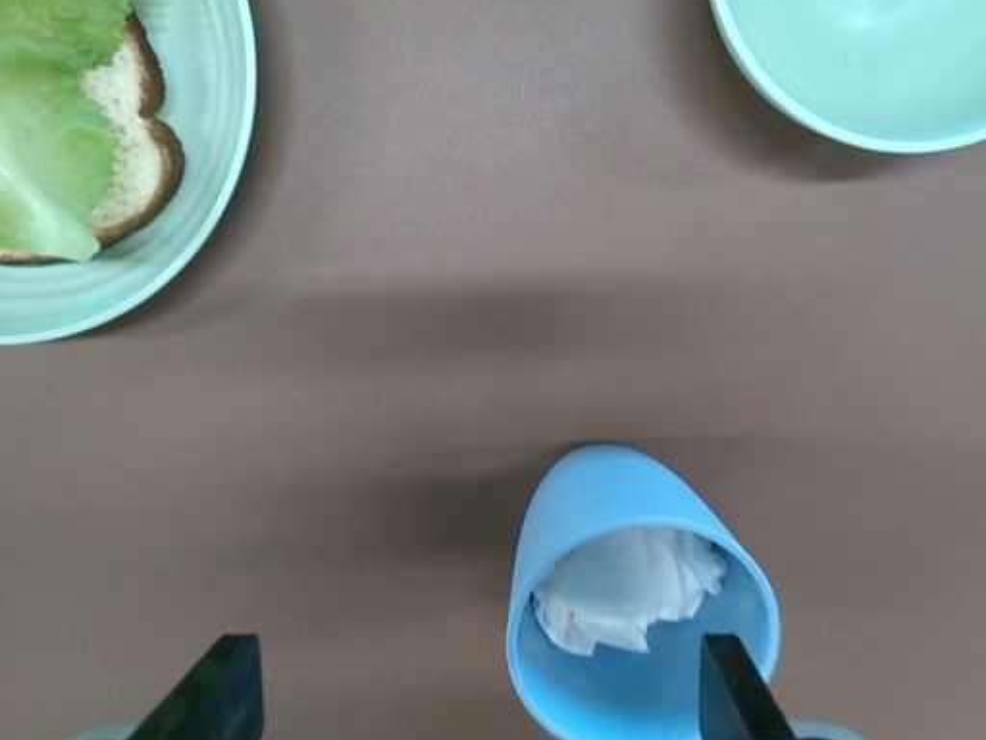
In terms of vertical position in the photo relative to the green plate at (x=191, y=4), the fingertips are further down.
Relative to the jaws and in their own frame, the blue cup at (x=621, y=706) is 4 cm right, 6 cm down and 7 cm forward.
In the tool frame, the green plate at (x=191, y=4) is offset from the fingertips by 11 cm left, 18 cm up and 11 cm forward.
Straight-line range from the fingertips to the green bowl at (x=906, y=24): 26 cm.
